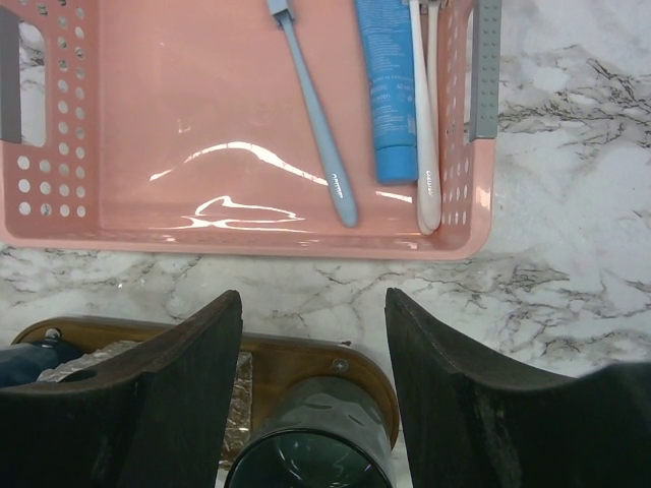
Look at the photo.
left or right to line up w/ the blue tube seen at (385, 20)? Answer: Going by the photo, right.
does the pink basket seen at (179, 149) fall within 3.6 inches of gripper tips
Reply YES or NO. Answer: NO.
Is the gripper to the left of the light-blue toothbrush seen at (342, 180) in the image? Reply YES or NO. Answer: YES.
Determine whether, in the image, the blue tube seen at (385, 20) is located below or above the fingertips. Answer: The blue tube seen at (385, 20) appears above the fingertips in the image.
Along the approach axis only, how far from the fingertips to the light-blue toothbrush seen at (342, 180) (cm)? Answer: Approximately 14.1 centimetres.
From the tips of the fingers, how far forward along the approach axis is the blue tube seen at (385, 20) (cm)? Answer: The blue tube seen at (385, 20) is 21.4 centimetres ahead.
